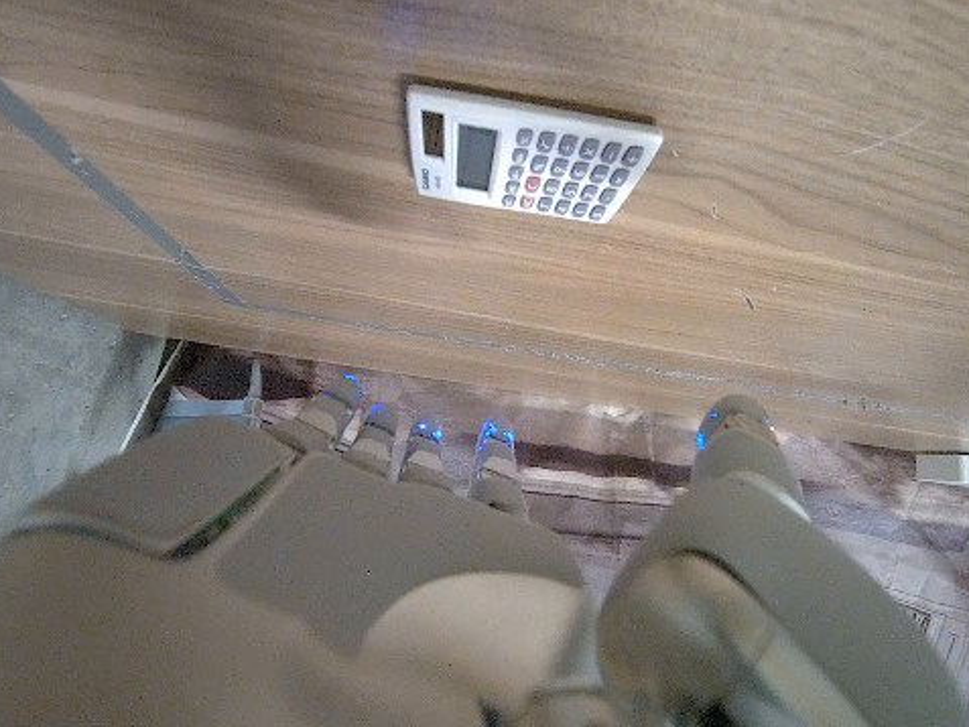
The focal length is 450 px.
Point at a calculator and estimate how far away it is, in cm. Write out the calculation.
Position in the image: (506, 155)
Endpoints: (411, 138), (641, 178)
Span in the image = sqrt((641 - 411)**2 + (178 - 138)**2) = 233 px
Actual span ~ 8.2 cm
Distance from the camera = focal length * actual span / span in the image = 450 * 8.2 / 233 = 15.8 cm
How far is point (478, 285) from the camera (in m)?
0.304
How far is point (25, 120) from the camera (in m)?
0.190
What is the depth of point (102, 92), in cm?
16.6
